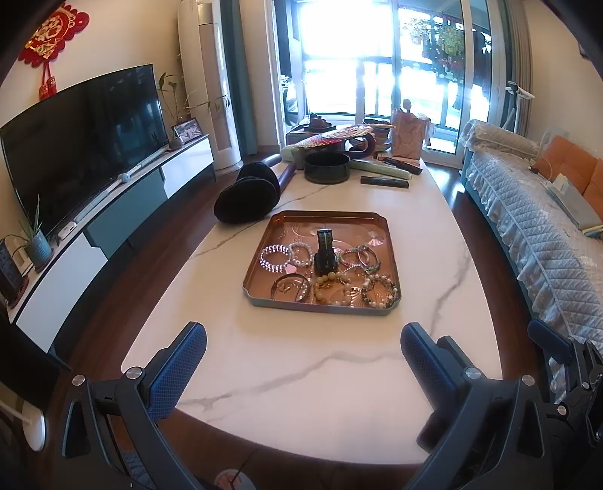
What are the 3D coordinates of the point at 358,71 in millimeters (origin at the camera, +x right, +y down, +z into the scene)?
(511, -1681, 1579)

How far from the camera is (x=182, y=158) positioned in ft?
4.310

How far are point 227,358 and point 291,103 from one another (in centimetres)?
306.9

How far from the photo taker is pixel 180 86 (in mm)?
1287

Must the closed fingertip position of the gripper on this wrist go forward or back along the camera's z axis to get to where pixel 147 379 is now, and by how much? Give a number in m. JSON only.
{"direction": "back", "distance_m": 0.068}

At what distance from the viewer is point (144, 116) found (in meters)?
1.011

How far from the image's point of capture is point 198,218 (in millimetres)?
1382

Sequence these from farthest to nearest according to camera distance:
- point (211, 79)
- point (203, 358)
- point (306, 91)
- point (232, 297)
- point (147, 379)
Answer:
point (306, 91) → point (211, 79) → point (232, 297) → point (203, 358) → point (147, 379)

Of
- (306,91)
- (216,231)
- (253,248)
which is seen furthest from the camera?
(306,91)

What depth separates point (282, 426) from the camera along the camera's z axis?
219 millimetres

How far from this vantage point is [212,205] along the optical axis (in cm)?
148.4

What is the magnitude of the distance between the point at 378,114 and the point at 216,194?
184.5 cm

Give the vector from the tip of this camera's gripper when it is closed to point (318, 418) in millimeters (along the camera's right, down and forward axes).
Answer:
(19, 160, 95)

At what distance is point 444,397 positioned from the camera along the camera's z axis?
6.2 cm

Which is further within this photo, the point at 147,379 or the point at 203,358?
the point at 203,358

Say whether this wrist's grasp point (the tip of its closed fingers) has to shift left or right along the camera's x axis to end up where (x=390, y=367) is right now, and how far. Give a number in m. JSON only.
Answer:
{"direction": "right", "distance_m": 0.117}

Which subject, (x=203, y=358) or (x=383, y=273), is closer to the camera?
(x=203, y=358)

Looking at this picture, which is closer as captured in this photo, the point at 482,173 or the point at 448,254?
the point at 448,254

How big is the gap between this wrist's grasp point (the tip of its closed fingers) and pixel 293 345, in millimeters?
196

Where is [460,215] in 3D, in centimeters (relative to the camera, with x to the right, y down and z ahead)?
(99.9, -25.1, 120.8)

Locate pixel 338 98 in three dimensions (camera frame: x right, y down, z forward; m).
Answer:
(0.543, -2.389, 2.920)

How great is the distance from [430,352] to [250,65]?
7.862 feet

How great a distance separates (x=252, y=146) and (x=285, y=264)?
2055 millimetres

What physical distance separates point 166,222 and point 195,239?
1.205 feet

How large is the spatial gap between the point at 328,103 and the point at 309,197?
3279mm

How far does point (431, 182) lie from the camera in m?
0.656

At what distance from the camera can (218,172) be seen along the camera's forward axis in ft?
5.997
